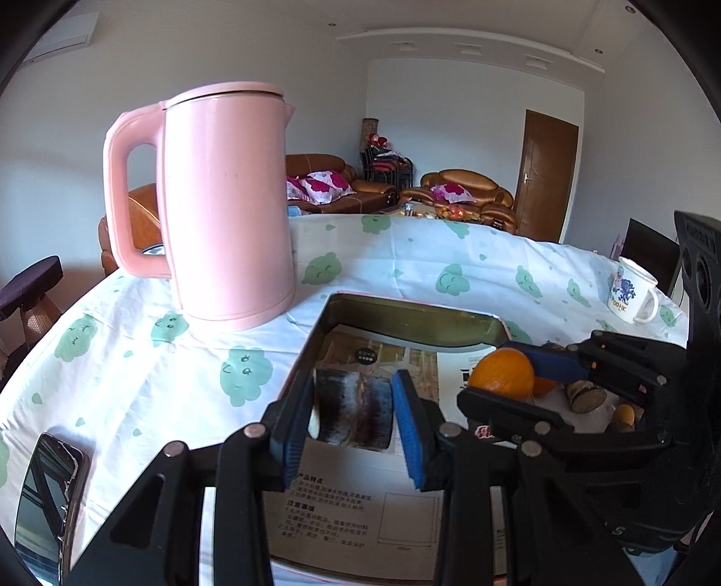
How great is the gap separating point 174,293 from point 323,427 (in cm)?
22.6

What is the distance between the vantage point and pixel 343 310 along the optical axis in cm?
23.9

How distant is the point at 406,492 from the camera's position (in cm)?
13.1

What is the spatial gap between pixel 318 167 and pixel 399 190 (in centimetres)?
134.9

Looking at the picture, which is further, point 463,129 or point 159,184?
point 463,129

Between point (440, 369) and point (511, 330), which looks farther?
point (511, 330)

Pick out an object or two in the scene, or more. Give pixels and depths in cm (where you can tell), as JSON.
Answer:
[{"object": "pink kettle", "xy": [225, 203], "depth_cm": 19.9}, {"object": "wooden door", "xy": [547, 176], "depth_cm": 301.6}, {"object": "mug", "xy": [631, 293]}]

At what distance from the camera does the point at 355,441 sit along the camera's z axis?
111 millimetres

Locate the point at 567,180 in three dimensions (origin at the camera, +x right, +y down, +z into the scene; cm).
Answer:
(322.4, -191.8, 287.3)

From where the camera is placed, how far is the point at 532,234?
3.510m

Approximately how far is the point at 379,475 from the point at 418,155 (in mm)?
4573

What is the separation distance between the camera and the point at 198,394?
18.1 cm

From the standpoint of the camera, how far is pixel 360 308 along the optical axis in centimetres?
23.6

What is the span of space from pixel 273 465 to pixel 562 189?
15.376 feet

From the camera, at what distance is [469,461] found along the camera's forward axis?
0.063 m

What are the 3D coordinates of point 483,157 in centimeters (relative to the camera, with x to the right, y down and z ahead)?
(196.6, -226.0, 335.7)

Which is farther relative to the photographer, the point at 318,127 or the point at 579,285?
the point at 318,127

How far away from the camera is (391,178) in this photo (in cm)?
369.1
